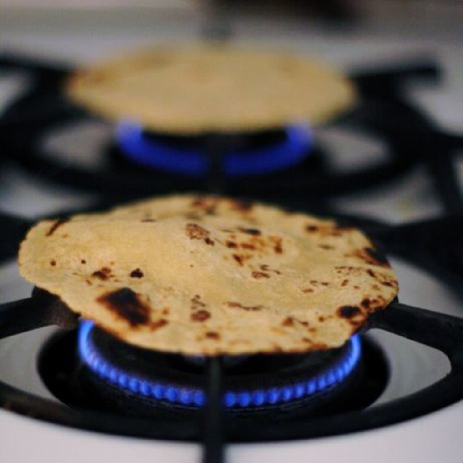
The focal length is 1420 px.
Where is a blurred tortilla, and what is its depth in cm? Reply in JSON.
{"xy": [213, 89], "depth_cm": 80.4}
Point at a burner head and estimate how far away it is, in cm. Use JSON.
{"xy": [237, 378], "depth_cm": 52.5}
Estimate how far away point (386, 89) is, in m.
0.89
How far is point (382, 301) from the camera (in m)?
0.55
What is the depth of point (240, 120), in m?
0.76
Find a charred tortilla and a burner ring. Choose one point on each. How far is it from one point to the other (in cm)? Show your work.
Charred tortilla: at (210, 276), depth ~ 54.9 cm
Burner ring: at (230, 394), depth ~ 51.9 cm
Offset in the image plane ~ 4.3 cm
Depth offset = 54.9 - 51.9 = 3.0 cm
Distance = sqrt(offset in the image plane**2 + depth offset**2) = sqrt(4.3**2 + 3.0**2) = 5.2 cm
